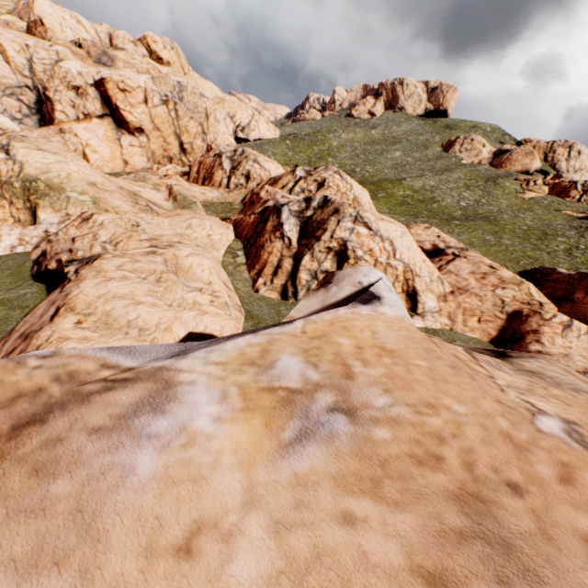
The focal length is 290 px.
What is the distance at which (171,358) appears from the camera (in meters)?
3.65

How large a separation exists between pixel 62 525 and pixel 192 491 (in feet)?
2.78

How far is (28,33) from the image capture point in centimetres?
5569

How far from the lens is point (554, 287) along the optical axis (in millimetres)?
22781

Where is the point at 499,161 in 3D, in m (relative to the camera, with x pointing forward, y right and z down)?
(68.19, 47.62, -30.79)

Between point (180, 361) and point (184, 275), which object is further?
point (184, 275)

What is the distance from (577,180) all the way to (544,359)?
245ft

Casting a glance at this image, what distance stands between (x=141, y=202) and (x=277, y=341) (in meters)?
28.1

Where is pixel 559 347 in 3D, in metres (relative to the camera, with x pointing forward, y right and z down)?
(14.70, 13.29, 2.69)

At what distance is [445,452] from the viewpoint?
108 inches

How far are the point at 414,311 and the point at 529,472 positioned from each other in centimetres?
1665

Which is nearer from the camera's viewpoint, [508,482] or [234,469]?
[234,469]

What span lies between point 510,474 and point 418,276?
685 inches

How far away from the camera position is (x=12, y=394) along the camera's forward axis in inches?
110

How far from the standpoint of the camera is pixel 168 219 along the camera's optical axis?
2244cm

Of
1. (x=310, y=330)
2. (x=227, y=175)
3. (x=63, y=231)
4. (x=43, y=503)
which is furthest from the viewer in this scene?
(x=227, y=175)

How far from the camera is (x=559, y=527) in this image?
2.31 metres

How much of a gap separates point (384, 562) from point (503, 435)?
6.04 feet

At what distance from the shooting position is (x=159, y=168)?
52.7m

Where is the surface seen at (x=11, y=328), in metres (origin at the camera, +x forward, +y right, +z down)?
(12.92, -12.42, 1.51)

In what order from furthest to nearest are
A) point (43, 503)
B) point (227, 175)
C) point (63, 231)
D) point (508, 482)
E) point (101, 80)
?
point (101, 80)
point (227, 175)
point (63, 231)
point (508, 482)
point (43, 503)

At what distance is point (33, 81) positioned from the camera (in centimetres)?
4934

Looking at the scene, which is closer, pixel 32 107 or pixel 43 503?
pixel 43 503
